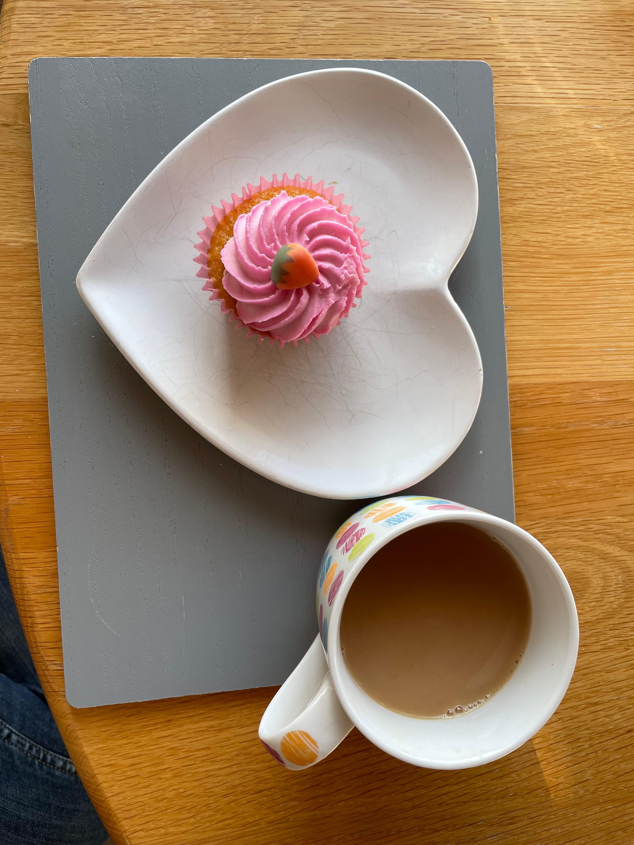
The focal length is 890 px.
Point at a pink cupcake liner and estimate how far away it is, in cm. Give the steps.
Location: (243, 198)
Opposite edges: (202, 286), (330, 185)
Size in pixels = sqrt((330 - 202)^2 + (286 - 185)^2) = 163 px
Physical size ≈ 7.0 cm
Depth = focal length * physical size / size in pixels = 890 * 7.0 / 163 = 38.2 cm
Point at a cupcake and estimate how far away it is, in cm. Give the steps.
Location: (283, 259)
Opposite edges: (204, 222), (359, 293)
Size in pixels = sqrt((359 - 204)^2 + (293 - 222)^2) = 170 px
Physical size ≈ 7.0 cm
Depth = focal length * physical size / size in pixels = 890 * 7.0 / 170 = 36.6 cm
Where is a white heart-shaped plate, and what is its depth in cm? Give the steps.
Location: (351, 369)
Opposite edges: (286, 78), (334, 498)
Size in pixels = sqrt((334 - 286)^2 + (498 - 78)^2) = 423 px
Physical size ≈ 18.3 cm
Depth = focal length * physical size / size in pixels = 890 * 18.3 / 423 = 38.5 cm
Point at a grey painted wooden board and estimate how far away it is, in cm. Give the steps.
Location: (155, 479)
Opposite edges: (186, 692), (221, 58)
Size in pixels = sqrt((221 - 186)^2 + (692 - 58)^2) = 635 px
Physical size ≈ 27.5 cm
Depth = focal length * physical size / size in pixels = 890 * 27.5 / 635 = 38.5 cm
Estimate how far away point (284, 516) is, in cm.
39.3
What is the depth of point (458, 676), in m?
0.358
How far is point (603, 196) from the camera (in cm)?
40.6
